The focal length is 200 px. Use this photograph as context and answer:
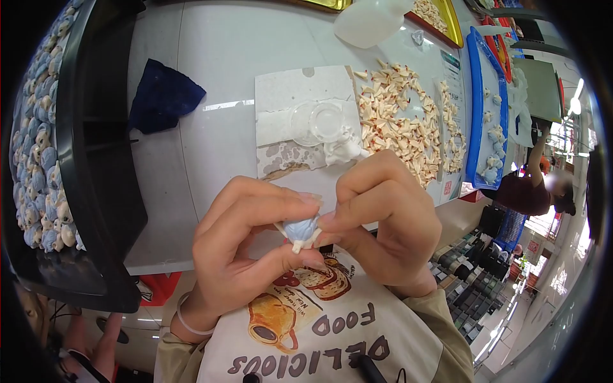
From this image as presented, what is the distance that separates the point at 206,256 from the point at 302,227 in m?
0.059

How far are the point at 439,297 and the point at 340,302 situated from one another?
0.156 metres

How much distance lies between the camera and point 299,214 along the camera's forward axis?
10.9 cm

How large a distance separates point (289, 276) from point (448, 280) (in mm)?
1834

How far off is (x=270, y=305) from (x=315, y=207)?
0.510 ft

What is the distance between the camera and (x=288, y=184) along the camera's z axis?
17.0cm

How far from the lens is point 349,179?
0.351ft

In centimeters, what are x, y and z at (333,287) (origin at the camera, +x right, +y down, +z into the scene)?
(3.9, 11.7, 22.5)

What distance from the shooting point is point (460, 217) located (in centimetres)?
188.1

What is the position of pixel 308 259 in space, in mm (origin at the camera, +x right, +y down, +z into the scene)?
(4, 41, 120)

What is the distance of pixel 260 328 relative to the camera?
0.177 m

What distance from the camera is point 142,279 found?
0.442 m

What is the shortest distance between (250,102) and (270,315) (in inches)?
8.48

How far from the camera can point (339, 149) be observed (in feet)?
0.540

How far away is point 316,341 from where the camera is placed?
173mm

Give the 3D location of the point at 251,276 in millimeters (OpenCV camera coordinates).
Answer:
(-34, 55, 120)

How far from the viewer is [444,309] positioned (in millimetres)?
188

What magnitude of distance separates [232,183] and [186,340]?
0.904ft
